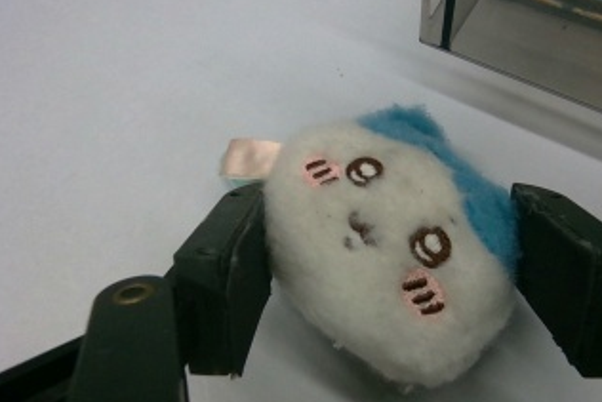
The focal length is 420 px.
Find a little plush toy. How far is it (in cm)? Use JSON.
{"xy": [391, 239], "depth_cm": 6.9}
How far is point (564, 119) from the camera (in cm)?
12.8
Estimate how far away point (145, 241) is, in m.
0.123
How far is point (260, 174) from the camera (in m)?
0.090
